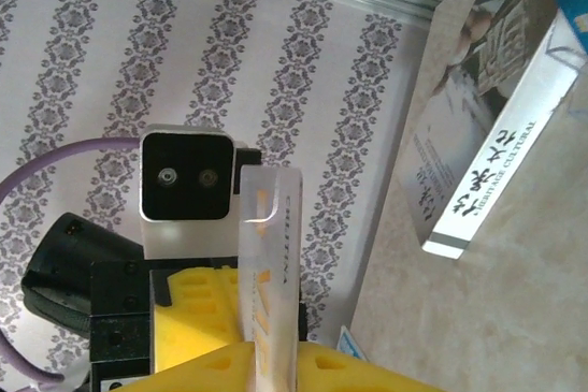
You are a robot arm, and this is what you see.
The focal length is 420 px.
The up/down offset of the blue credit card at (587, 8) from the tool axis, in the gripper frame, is 7 centimetres up.
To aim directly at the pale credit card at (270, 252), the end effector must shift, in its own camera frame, up.
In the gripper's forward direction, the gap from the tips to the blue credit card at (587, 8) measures 14 centimetres.
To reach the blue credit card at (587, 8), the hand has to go right.
